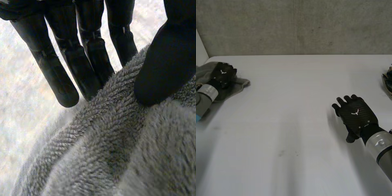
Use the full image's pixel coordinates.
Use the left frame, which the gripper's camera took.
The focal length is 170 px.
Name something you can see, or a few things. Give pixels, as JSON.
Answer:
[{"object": "grey towel", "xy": [156, 159]}]

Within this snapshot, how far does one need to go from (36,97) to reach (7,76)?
3.14 inches

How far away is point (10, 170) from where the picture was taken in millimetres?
390

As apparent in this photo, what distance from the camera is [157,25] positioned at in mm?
531

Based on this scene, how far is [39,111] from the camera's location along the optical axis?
1.376 feet

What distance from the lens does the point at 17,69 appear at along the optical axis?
0.421 metres

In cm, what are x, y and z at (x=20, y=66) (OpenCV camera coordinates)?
(-18.5, -7.6, 42.3)

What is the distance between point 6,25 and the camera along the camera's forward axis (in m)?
0.427

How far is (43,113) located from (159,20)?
1.495 feet

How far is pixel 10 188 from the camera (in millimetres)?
386

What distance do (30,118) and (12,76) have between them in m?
0.109

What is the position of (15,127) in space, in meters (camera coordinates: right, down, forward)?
(-0.189, 0.069, 0.404)

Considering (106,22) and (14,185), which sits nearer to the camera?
(14,185)

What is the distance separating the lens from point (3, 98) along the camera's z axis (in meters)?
0.406

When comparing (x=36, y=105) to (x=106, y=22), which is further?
(x=106, y=22)

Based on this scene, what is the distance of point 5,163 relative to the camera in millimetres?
390

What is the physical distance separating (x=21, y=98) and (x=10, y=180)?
0.187m
